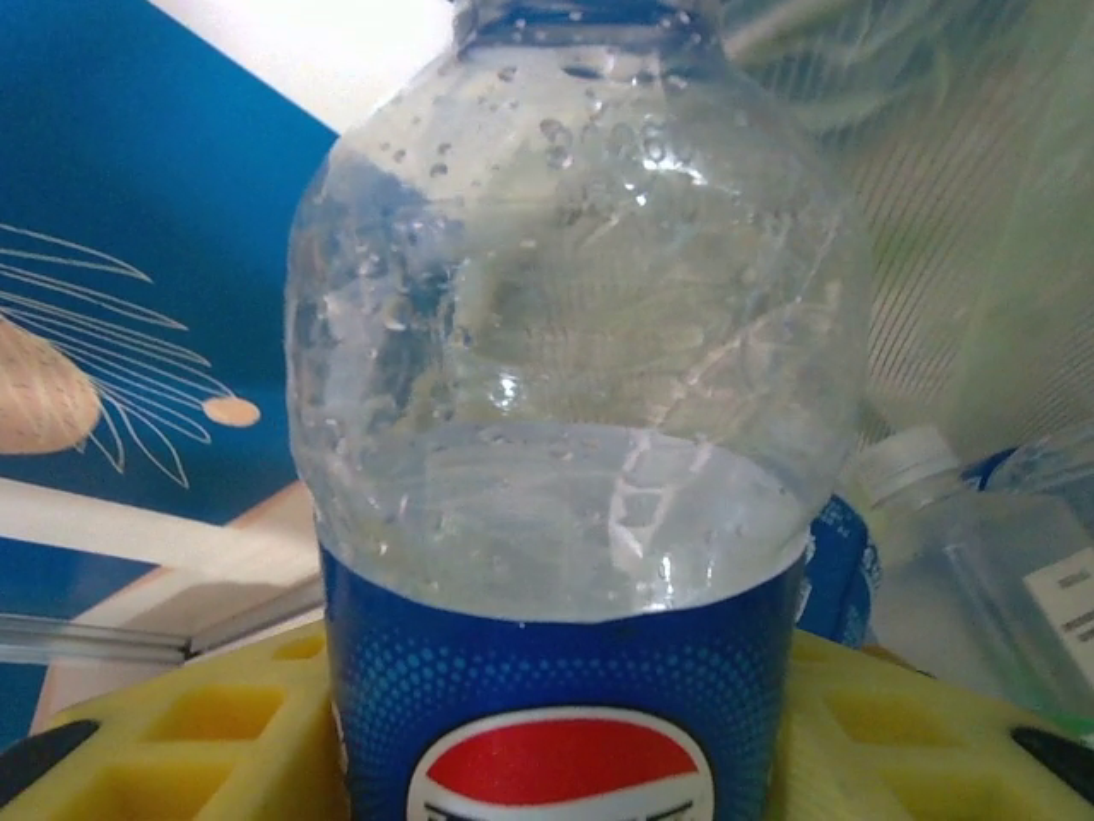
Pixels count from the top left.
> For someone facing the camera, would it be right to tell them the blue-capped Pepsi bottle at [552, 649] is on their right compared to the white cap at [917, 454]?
yes
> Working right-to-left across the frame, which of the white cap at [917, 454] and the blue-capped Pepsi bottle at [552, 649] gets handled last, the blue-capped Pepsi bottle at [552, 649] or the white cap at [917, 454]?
the blue-capped Pepsi bottle
